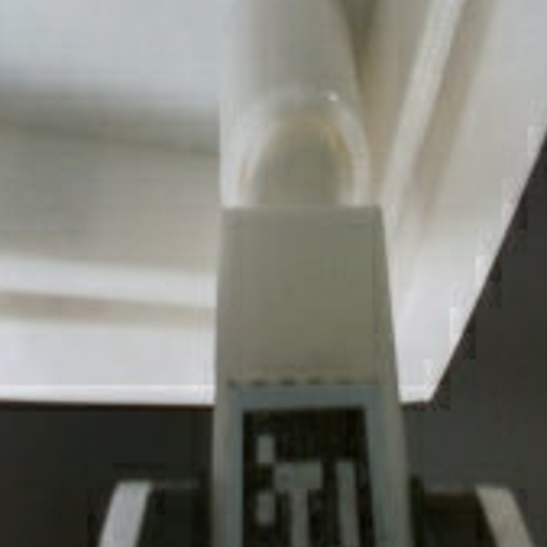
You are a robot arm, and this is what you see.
Say the depth of the spot at pixel (422,409). Give it in cm. Round it.
=> 21
What distance separates the spot at pixel (451,338) from the camera in cm? Round it.
=> 14
between the spot at pixel (438,409) and the panel seen at (69,56) which is further from camera
=> spot at pixel (438,409)
